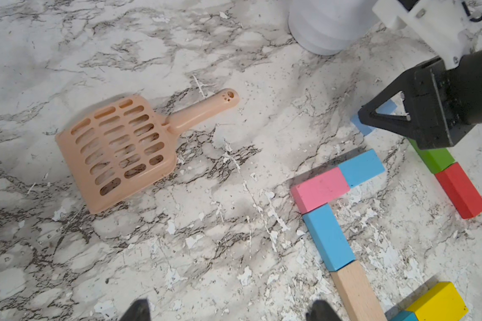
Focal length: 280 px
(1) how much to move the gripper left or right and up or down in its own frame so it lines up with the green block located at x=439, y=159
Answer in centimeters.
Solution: Right 26.8cm and down 8.5cm.
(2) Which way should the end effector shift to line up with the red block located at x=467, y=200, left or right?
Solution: Right.
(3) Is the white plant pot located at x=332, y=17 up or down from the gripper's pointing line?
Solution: Up.
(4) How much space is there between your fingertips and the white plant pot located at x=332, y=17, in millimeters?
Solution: About 335mm.
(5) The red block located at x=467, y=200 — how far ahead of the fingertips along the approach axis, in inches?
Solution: About 8.7in.
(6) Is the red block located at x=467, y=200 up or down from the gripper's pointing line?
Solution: Down.
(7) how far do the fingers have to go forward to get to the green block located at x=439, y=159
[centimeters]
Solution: About 25.3cm.
